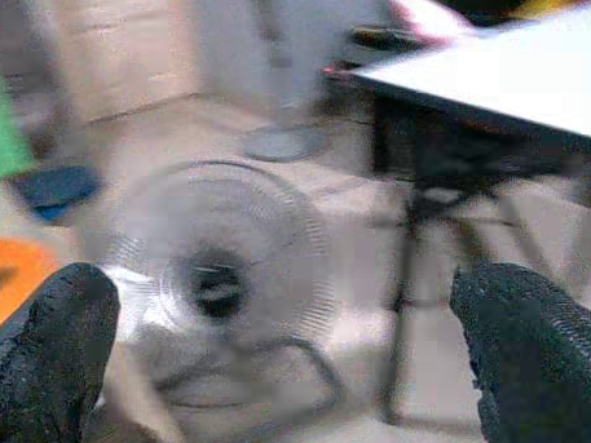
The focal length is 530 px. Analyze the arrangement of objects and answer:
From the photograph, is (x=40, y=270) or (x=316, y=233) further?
(x=316, y=233)

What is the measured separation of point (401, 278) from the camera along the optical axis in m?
0.814

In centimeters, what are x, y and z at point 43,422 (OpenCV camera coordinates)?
(-3.3, 2.6, 6.5)

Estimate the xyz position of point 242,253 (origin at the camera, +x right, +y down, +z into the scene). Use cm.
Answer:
(-9.3, 5.6, 90.3)

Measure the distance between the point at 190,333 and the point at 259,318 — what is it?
0.389ft

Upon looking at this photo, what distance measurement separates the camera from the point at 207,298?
32.95 inches

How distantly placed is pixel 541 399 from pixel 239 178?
858 millimetres

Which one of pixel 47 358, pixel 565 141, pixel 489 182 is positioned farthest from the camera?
pixel 489 182

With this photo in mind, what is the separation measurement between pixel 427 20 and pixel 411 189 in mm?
487

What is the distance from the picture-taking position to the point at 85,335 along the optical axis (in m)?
0.080

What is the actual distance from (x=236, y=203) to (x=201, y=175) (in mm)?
79

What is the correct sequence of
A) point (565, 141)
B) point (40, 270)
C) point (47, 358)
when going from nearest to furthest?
1. point (47, 358)
2. point (40, 270)
3. point (565, 141)

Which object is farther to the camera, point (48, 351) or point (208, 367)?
point (208, 367)

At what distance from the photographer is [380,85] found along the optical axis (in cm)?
67.7

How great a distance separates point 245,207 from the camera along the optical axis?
929 mm

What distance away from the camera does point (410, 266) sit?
81.0 centimetres

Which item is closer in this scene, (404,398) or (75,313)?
(75,313)

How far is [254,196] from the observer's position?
3.036 feet

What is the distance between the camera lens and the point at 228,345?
890mm

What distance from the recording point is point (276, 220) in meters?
0.932

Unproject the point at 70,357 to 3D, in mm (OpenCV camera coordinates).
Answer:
(-33, 20, 75)

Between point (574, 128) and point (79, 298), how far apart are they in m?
0.500
